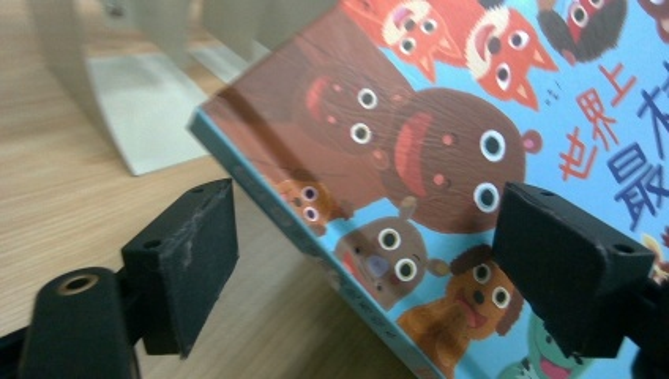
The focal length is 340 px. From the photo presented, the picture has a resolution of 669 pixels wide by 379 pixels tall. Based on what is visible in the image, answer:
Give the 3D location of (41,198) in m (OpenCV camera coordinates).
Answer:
(-0.152, 0.004, 0.176)

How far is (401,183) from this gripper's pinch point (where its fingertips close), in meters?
0.016

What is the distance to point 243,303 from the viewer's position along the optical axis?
16.4cm

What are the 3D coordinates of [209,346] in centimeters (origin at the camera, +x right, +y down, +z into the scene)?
(-5.5, 6.8, 14.8)

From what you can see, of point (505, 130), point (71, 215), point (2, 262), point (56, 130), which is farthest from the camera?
point (56, 130)

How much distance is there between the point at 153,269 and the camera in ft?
0.210

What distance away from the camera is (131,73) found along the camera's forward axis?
0.271 meters

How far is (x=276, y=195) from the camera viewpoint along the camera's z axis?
0.102 meters

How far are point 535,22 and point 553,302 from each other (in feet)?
0.378

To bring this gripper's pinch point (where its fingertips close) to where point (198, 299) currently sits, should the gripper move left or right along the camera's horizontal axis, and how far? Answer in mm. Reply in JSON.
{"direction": "left", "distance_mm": 40}

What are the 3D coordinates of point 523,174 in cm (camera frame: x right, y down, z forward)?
(7.1, -0.6, 12.8)

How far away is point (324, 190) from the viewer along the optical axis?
0.108m

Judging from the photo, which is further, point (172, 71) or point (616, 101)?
point (172, 71)

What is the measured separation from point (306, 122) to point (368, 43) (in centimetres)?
3.1

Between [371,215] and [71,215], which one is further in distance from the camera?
[71,215]

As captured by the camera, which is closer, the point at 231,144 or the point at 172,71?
the point at 231,144

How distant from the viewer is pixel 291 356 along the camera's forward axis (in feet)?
0.504

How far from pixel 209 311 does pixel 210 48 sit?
0.321 m

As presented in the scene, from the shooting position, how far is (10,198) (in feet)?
0.561

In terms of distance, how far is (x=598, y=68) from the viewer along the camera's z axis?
5.56 inches

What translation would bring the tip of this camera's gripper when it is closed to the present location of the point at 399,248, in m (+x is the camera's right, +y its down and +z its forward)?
(0.012, 0.012, -0.001)

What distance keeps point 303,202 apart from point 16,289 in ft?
0.447

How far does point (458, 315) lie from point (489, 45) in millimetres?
97

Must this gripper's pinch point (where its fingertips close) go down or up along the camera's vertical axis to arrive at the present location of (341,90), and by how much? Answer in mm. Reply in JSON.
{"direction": "up", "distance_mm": 40}

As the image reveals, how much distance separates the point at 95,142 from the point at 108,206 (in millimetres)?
54

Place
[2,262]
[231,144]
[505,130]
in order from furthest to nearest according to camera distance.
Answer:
1. [2,262]
2. [505,130]
3. [231,144]

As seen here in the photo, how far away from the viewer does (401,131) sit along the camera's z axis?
4.59 inches
